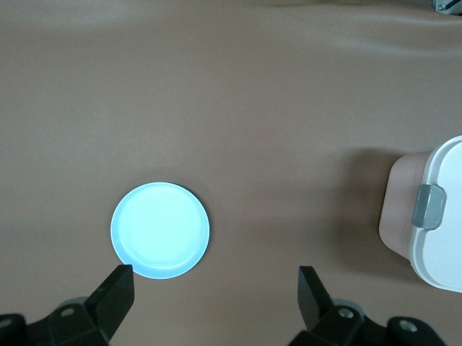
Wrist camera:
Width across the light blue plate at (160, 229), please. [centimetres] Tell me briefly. roughly 18.7 centimeters
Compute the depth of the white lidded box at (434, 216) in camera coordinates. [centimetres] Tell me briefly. Somewhere near 40.7 centimeters.
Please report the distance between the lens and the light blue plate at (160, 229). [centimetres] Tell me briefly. I'd say 54.3 centimeters.
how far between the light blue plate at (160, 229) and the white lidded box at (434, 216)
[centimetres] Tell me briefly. I get 45.9 centimeters.
